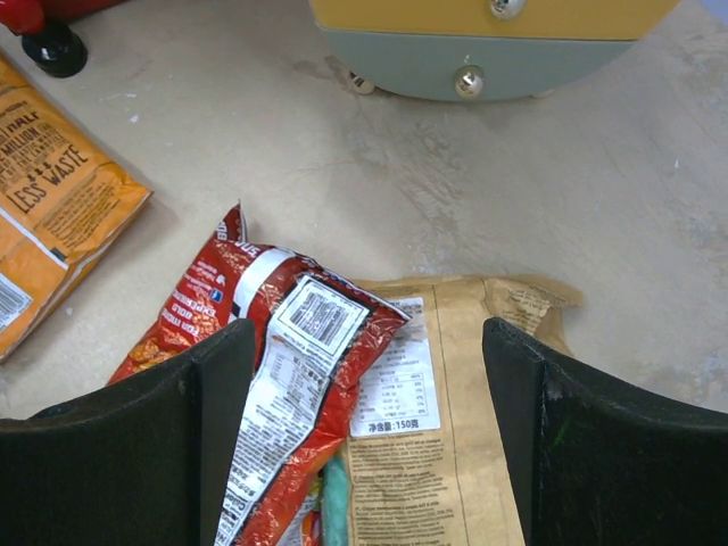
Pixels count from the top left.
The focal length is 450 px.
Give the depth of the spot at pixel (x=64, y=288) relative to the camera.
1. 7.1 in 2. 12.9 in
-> 2
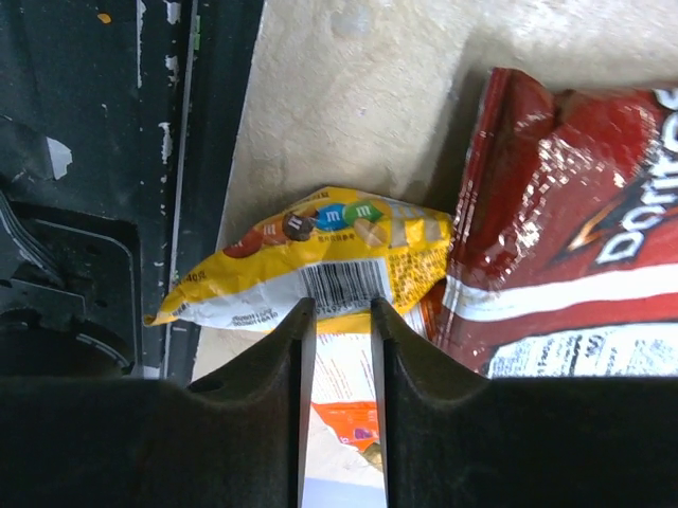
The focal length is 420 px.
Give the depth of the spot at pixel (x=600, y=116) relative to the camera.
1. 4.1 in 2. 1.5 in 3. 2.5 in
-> 1
